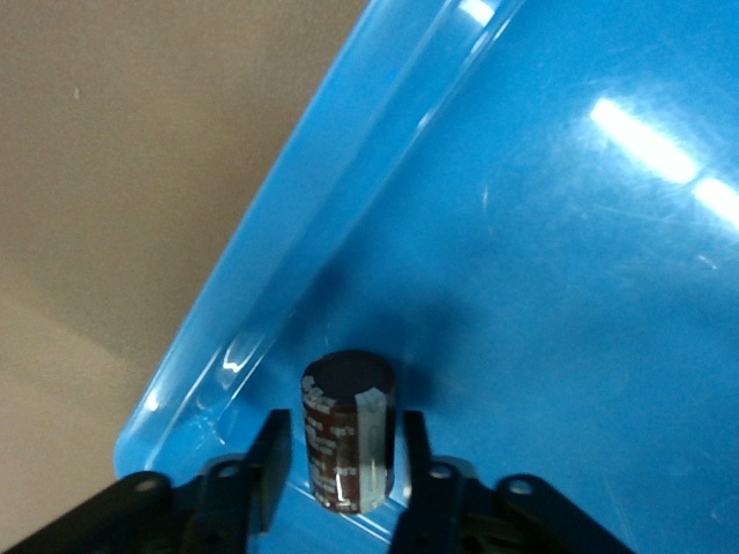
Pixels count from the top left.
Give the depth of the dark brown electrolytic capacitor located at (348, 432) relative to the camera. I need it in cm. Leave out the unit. 12.4
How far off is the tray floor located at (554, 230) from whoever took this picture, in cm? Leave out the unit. 12.4
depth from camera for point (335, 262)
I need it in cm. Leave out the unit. 13.8
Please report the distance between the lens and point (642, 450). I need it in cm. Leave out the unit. 15.3
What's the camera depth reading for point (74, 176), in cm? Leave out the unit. 14.1
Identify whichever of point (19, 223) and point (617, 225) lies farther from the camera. point (19, 223)
